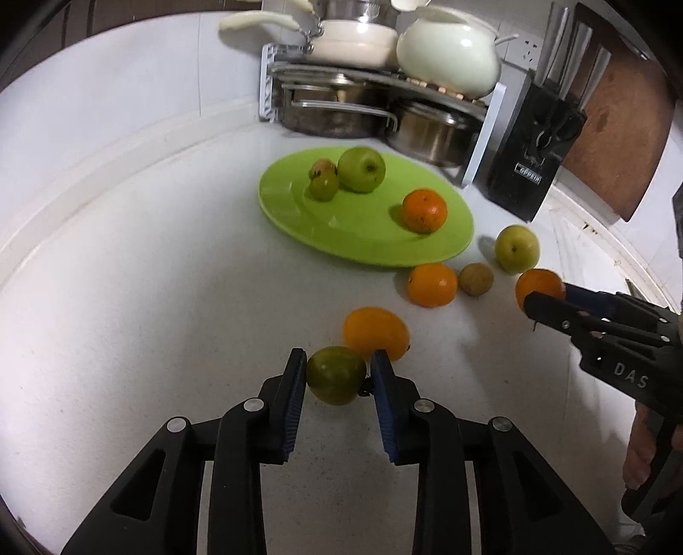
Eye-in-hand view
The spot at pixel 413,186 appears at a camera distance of 29.3 centimeters.
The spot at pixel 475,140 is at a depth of 35.2 centimeters.
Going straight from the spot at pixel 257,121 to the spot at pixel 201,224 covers 34.9 centimeters.
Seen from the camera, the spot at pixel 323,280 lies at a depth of 19.1 centimeters.
